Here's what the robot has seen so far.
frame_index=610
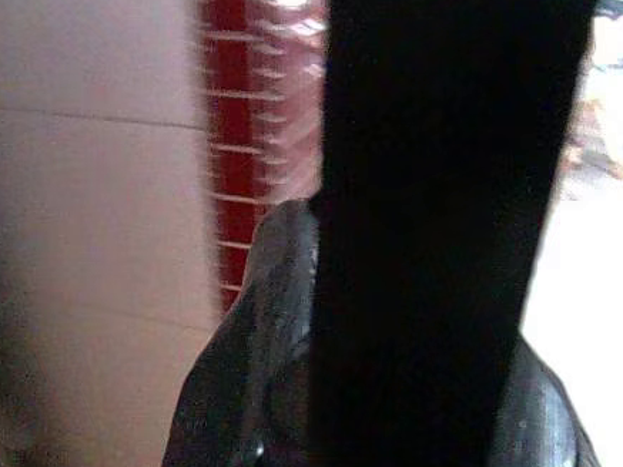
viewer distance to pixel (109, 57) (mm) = 515
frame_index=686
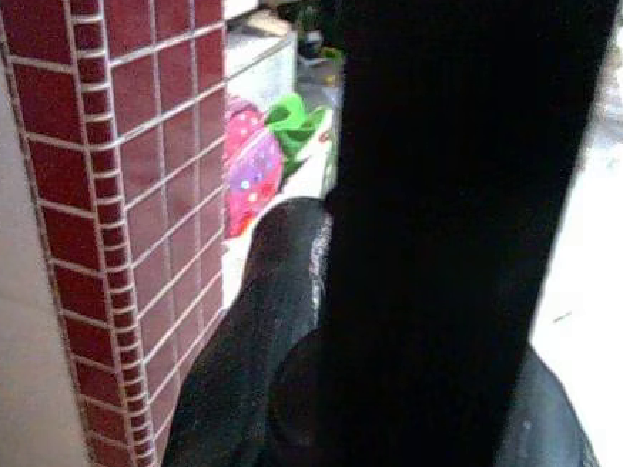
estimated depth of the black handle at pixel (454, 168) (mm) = 52
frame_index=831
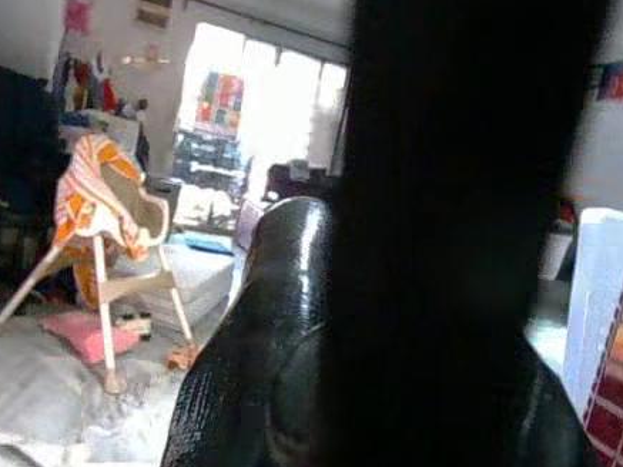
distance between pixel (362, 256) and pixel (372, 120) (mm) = 14
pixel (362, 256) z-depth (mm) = 60
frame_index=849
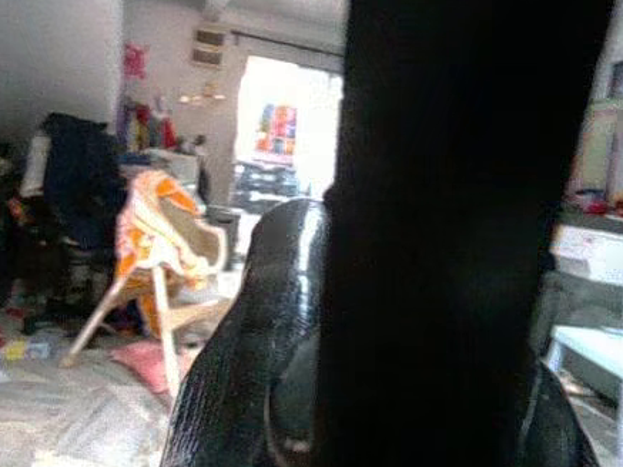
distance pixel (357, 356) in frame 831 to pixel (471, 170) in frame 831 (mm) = 23
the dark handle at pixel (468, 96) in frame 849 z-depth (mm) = 54
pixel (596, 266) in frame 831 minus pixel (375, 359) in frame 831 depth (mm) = 957
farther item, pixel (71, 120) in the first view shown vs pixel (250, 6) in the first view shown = pixel (71, 120) in the first view shown
